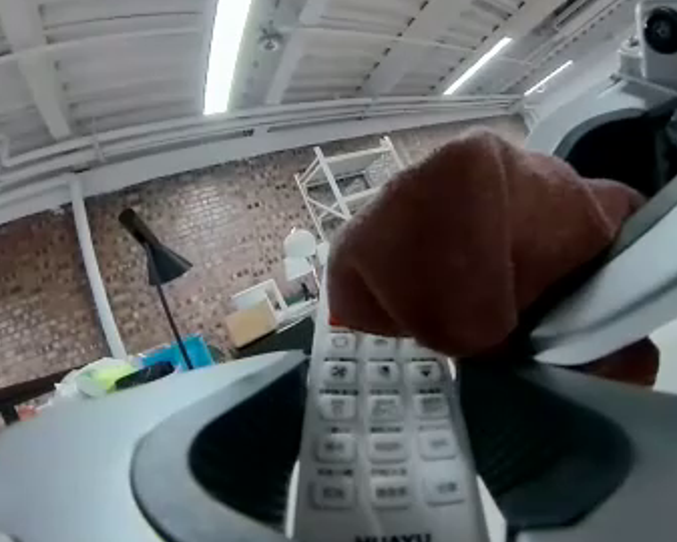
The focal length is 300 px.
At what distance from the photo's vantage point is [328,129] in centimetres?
355.0

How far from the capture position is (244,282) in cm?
287.3

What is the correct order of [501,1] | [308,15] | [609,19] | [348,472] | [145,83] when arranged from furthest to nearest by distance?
[609,19] > [501,1] > [145,83] > [308,15] > [348,472]

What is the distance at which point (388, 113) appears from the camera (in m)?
3.957

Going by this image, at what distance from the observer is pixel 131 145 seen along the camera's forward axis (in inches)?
89.38

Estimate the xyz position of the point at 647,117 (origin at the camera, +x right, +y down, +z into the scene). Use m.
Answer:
(0.116, -0.052, 0.071)

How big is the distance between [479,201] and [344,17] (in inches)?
124.96

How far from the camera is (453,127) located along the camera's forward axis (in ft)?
15.946

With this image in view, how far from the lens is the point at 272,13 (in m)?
1.913

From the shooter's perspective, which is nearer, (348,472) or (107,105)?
(348,472)

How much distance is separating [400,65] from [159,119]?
2.786 metres

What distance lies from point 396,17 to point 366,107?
1212 mm

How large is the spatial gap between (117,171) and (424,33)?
3498 millimetres

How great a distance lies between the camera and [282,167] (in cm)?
322.9

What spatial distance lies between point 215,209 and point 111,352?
1559 mm

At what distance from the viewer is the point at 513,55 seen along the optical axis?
12.081 ft

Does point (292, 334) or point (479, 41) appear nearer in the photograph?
point (292, 334)

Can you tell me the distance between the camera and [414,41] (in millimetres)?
2435

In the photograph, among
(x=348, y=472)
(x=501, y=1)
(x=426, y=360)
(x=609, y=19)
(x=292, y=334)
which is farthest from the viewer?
(x=609, y=19)

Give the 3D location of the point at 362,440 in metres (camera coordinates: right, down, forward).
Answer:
(0.006, 0.047, 0.082)

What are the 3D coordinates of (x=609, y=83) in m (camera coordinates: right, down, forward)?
(0.115, -0.075, 0.083)

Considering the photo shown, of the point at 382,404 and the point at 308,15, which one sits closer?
the point at 382,404

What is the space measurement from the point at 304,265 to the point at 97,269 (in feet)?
5.752
